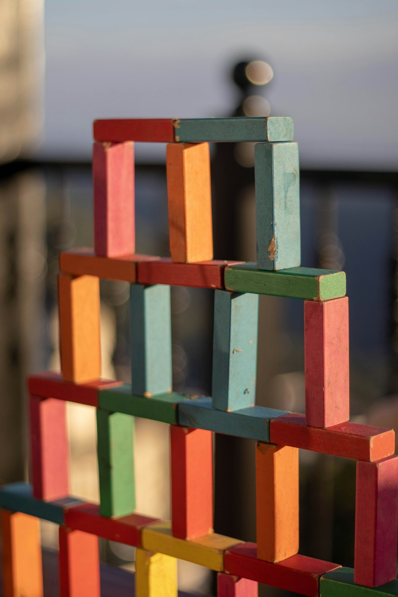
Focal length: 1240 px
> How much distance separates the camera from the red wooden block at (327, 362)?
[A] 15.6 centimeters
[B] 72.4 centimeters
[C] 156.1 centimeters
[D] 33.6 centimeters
[B]
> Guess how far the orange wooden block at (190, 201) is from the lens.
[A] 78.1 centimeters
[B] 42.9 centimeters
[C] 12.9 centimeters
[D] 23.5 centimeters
[A]
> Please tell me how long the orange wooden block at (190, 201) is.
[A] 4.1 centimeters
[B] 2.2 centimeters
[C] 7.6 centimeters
[C]
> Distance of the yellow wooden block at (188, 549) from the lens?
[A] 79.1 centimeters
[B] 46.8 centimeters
[A]
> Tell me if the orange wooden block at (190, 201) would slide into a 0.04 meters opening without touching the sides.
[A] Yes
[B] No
[A]
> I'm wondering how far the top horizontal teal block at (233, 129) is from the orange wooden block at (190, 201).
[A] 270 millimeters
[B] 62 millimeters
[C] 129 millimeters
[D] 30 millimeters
[B]
